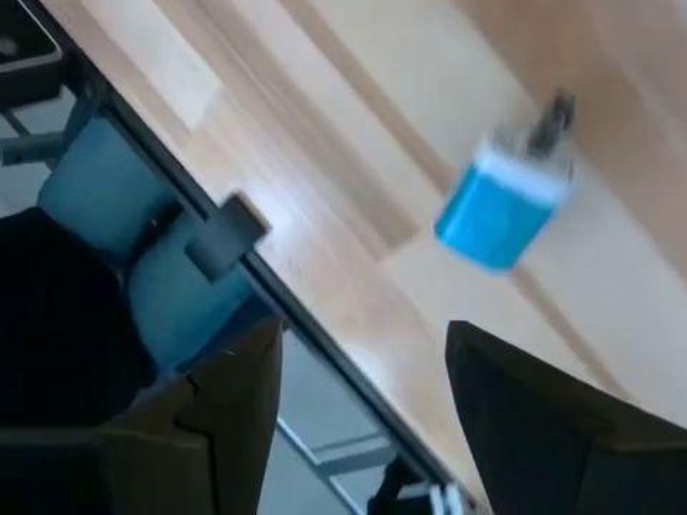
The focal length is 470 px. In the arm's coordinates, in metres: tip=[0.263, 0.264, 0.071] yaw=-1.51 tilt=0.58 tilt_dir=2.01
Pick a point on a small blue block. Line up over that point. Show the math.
Small blue block: at (503, 215)
Spot straight below the gripper: (437, 248)
Offset right in the image ≈ 0.017 m
Offset up in the image ≈ 0.015 m
Image right, in the arm's axes = (cos(yaw), sin(yaw)) = (cos(-1.51), sin(-1.51)) = (0.061, -0.998)
Image up, in the arm's axes = (-sin(yaw), cos(yaw)) = (0.998, 0.061)
Move = offset right * image right + offset up * image up = 0.017 * (0.061, -0.998) + 0.015 * (0.998, 0.061) = (0.016, -0.016) m
Target = tip + move = (0.263, 0.264) + (0.016, -0.016) = (0.279, 0.248) m
Distance to move = sqrt(0.016^2 + (-0.016)^2) = 0.023 m
Already lined up (within 0.02 m)? 0.023 >= 0.02, so no
